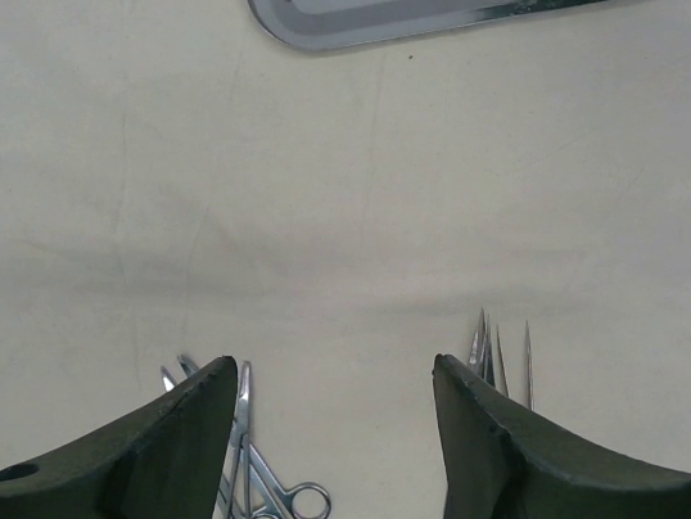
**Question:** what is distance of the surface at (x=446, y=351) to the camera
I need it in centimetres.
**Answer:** 29.4 centimetres

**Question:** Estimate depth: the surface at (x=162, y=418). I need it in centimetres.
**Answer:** 9.6 centimetres

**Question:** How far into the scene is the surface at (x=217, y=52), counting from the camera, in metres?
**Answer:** 0.275 metres

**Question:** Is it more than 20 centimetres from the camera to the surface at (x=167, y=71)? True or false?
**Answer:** true

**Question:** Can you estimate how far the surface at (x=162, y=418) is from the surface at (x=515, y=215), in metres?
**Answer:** 0.237 metres

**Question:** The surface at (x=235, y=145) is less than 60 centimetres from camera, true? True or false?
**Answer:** true

